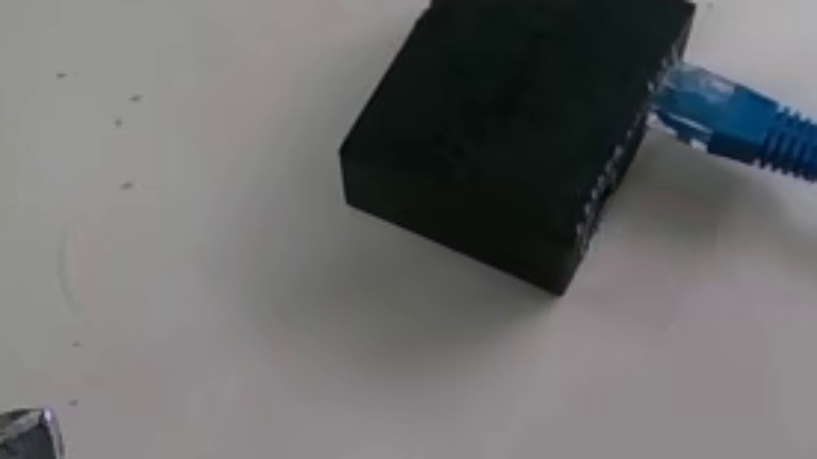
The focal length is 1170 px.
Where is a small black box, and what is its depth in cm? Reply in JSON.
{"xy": [492, 140], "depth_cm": 19.8}
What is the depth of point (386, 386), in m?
0.20
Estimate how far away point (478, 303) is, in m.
0.21
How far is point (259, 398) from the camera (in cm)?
19.8
